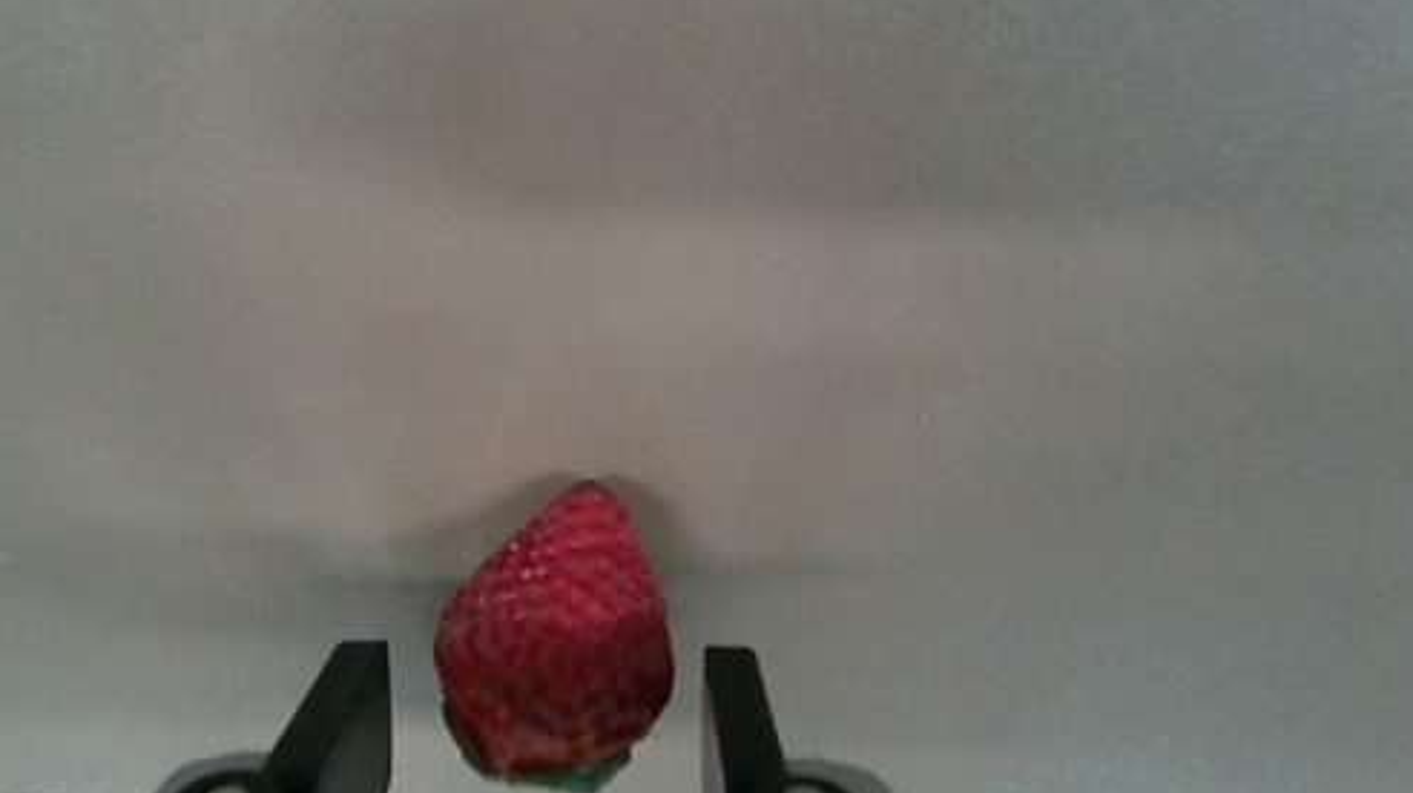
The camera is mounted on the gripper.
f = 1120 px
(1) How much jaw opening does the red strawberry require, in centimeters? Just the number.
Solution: 3.1
